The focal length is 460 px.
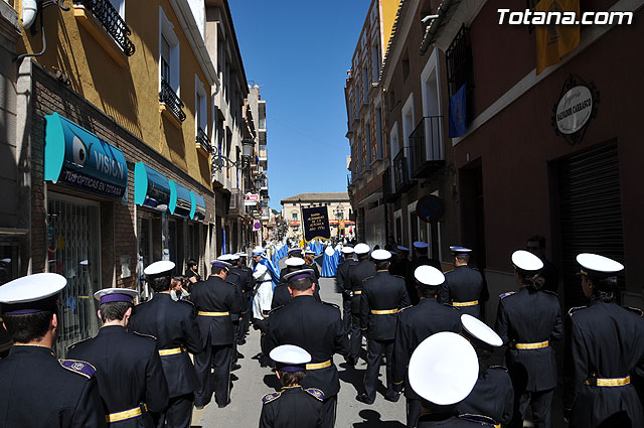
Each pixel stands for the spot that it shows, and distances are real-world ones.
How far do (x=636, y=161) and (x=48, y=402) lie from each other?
5344 millimetres

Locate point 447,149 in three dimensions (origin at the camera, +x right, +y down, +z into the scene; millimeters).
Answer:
(3328, -1711, 12188)

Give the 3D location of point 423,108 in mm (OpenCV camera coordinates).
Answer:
(3091, -3229, 14023)

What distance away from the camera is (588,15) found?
17.9 ft

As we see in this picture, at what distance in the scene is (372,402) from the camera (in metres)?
6.02

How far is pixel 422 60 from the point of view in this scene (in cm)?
1428

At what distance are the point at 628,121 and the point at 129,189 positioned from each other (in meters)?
7.55

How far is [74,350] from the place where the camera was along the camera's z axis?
3080 millimetres

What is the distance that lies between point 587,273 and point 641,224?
153 centimetres

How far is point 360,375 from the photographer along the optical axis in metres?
7.45

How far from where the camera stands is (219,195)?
20.9m

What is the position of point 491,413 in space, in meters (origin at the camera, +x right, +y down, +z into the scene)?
(1.01, 1.19, 2.74)

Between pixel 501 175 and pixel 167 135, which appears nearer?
pixel 501 175

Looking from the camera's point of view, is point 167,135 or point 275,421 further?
point 167,135

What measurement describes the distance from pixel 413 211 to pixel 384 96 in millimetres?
7740

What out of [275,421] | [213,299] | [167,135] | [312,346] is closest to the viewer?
[275,421]

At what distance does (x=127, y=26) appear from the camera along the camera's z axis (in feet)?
26.0

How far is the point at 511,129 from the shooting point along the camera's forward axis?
794 centimetres

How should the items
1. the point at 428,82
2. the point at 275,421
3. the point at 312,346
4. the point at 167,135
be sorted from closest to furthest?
the point at 275,421
the point at 312,346
the point at 167,135
the point at 428,82

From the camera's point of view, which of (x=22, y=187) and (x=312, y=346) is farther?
(x=22, y=187)

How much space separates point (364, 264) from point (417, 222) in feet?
28.4

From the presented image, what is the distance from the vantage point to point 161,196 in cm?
930

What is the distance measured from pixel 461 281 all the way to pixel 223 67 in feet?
57.4
